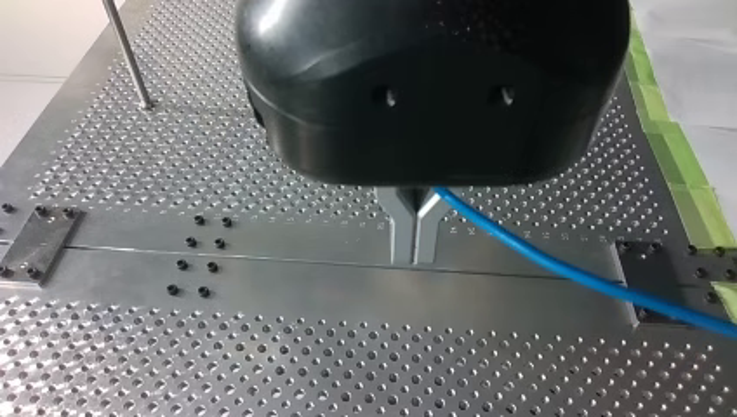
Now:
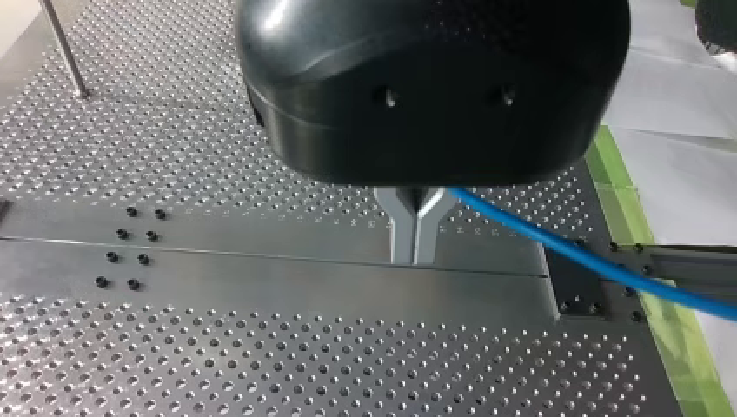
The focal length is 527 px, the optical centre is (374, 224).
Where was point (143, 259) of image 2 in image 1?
[212, 267]
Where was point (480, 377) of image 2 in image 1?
[557, 388]
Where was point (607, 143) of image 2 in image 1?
[678, 141]
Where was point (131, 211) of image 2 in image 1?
[198, 219]
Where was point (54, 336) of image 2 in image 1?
[129, 343]
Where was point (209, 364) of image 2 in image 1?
[280, 371]
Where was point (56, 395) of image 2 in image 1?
[133, 401]
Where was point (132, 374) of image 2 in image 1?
[206, 381]
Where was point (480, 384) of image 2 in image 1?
[556, 396]
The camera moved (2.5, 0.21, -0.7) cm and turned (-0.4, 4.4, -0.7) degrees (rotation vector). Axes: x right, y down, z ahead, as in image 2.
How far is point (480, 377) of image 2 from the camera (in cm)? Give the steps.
Match in image 1: (557, 388)
Lens distortion: small
Corrected for the turn = (557, 388) rotated by (0.4, -4.4, 0.7) degrees = (510, 382)
Parallax in x = 510 - 480 = 30 px
Pixels from centre = 510 - 374 = 136 px
Depth = (focal length * move right - pixels from centre * move ahead) / parallax = (527 * 2.5 - 136 * (-0.7)) / 30 = (1317.5 - (-95.2)) / 30 = 1412.7 / 30 = 47.1 cm
